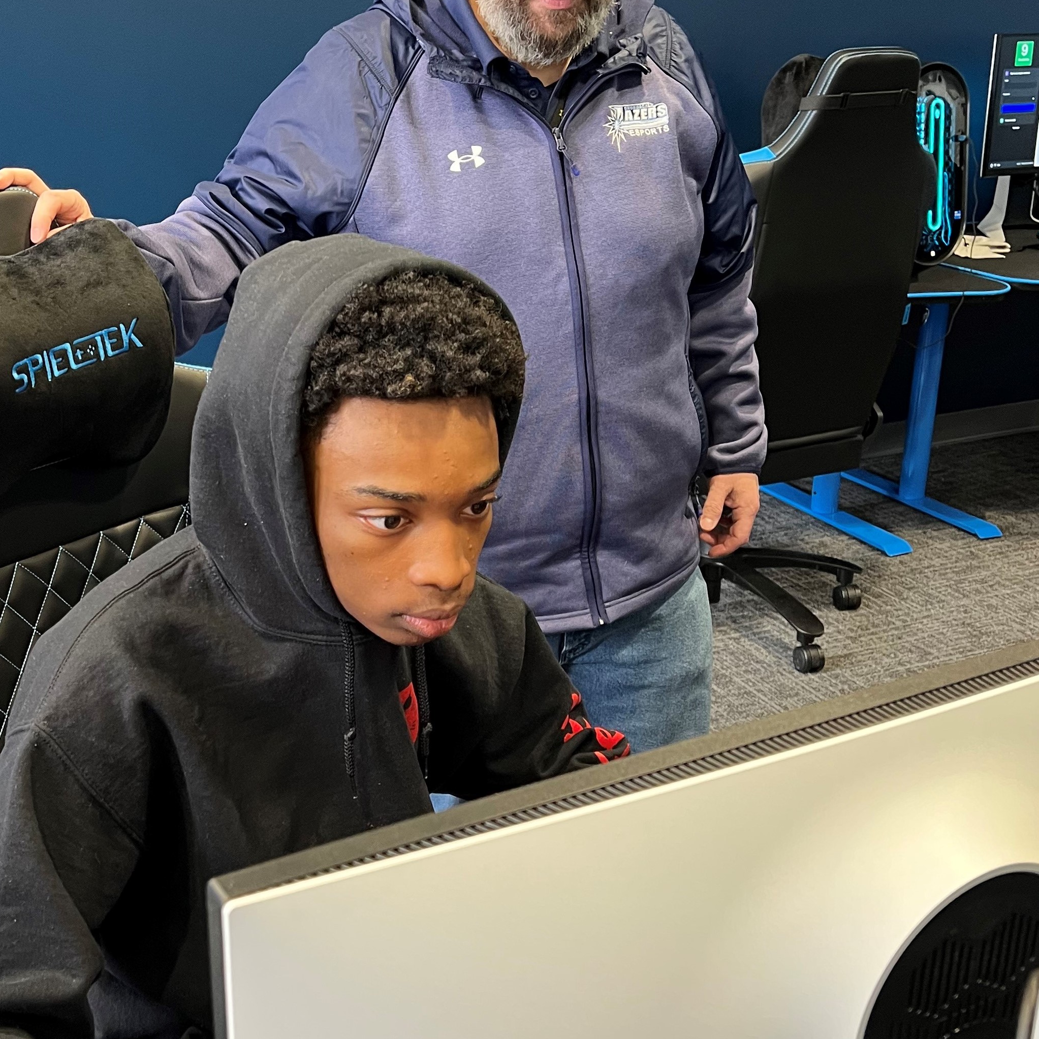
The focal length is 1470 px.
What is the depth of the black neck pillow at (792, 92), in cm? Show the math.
Endpoints: (810, 54), (762, 146)
Real size ≈ 25.8 cm
Size in the image = √((810 − 762)² + (146 − 54)²) = 104 px
Distance from the camera = focal length × real size / size in the image = 1470 × 25.8 / 104 = 364.7 cm
